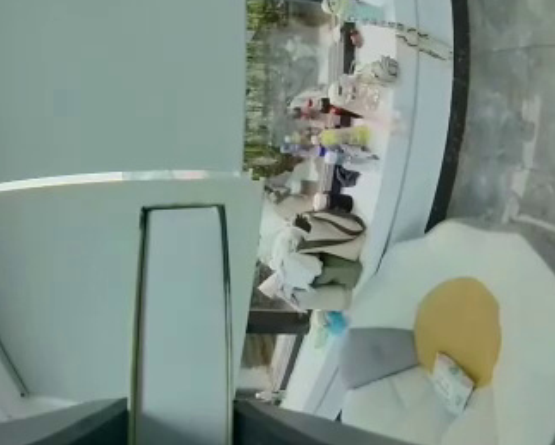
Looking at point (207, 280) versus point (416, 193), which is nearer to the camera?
point (207, 280)

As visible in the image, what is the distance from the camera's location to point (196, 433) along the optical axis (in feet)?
0.252

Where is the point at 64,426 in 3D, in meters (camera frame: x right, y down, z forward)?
(-0.062, 0.063, 0.045)

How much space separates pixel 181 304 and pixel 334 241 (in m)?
0.693

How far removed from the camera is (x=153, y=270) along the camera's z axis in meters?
0.098

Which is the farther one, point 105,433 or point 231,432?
point 231,432

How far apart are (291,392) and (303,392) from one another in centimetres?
14.7

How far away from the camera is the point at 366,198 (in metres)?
0.778

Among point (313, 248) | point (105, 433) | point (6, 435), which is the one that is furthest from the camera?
point (313, 248)

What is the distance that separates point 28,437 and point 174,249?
8.9 cm

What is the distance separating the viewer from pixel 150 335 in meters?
0.087

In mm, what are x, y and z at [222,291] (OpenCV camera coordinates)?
(-22, 29, 105)

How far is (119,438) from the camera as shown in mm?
65

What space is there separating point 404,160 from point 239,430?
0.800 metres

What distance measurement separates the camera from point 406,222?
2.564 feet

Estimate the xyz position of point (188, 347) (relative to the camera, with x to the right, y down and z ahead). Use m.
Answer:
(-0.033, 0.050, 0.090)

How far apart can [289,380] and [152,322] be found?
1332mm

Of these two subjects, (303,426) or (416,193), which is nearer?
(303,426)

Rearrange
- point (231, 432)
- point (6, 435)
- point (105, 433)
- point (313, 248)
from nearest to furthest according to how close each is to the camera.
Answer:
1. point (6, 435)
2. point (105, 433)
3. point (231, 432)
4. point (313, 248)

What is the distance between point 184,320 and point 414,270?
2.538ft

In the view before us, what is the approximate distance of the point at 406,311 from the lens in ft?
2.493

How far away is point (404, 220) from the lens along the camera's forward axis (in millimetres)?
786

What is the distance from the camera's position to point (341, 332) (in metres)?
0.874
